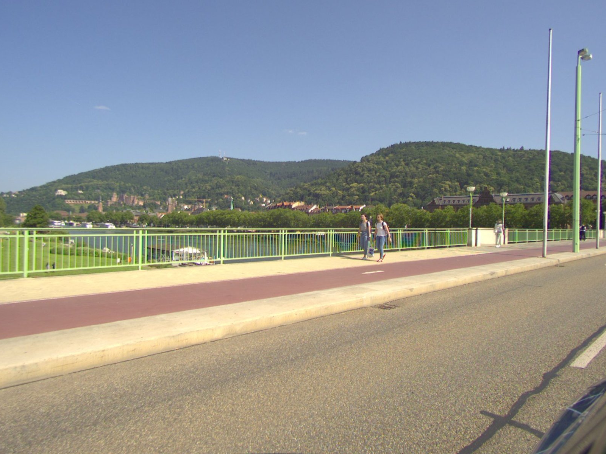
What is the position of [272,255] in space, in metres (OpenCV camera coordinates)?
(-1.02, 0.91, 12.42)

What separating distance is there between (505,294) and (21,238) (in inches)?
409

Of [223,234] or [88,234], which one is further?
[223,234]

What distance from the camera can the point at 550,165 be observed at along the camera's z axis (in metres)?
17.5

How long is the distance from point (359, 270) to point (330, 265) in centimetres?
114

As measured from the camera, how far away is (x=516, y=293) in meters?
8.89

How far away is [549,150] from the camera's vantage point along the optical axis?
17527mm

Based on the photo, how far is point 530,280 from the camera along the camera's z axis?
1118 centimetres

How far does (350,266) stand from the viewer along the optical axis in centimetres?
1145

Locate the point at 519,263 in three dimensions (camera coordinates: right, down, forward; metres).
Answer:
(7.62, 1.25, 13.91)

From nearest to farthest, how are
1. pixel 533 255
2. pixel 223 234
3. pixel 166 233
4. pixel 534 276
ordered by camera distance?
pixel 166 233, pixel 223 234, pixel 534 276, pixel 533 255

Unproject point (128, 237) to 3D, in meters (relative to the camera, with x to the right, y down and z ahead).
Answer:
(-4.35, 0.24, 9.08)

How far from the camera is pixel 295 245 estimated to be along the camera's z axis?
520 inches

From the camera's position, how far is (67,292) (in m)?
6.41

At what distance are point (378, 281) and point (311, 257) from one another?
487 centimetres

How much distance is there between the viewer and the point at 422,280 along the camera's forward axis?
921 centimetres

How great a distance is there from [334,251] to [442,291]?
5.98 meters

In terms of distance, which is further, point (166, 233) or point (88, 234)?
point (166, 233)

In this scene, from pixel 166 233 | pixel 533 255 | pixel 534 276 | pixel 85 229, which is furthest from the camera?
pixel 533 255

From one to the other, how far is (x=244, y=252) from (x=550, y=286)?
8.22 m

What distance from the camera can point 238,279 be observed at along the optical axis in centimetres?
841

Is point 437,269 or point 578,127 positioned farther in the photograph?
point 578,127

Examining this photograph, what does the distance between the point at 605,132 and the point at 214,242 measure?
27580mm
